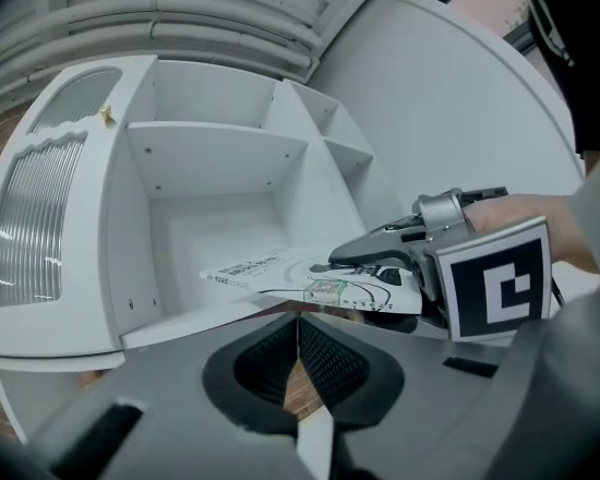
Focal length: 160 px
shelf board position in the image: column 187, row 321
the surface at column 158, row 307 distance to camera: 279mm
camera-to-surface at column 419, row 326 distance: 88mm
